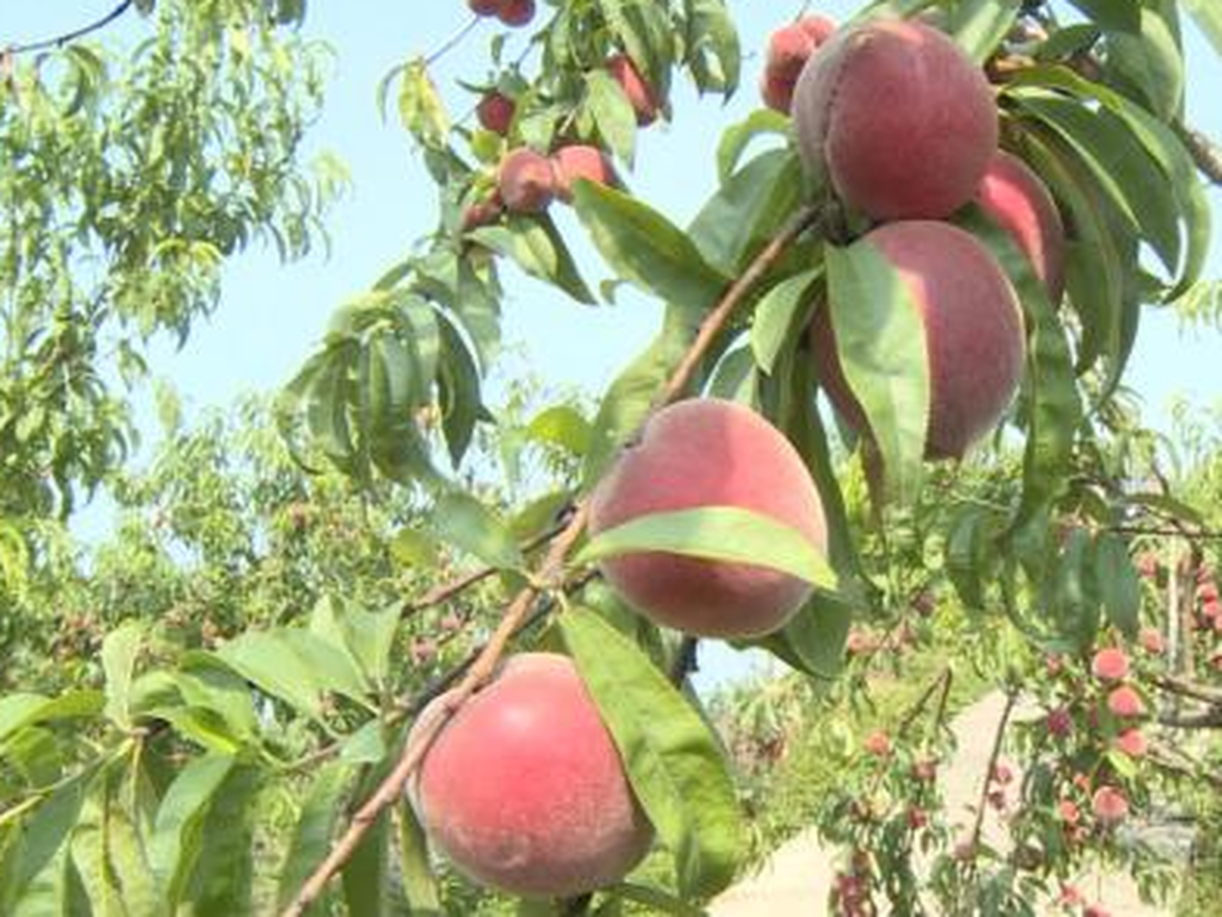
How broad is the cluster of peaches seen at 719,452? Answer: 0.17 m.
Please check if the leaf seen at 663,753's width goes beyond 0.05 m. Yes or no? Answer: No.
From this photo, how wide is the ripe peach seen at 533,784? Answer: 0.07 m.
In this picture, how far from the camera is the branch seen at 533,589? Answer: 0.74 m.
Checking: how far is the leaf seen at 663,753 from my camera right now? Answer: 0.72 m.
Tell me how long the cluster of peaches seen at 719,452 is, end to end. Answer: 0.30 m.
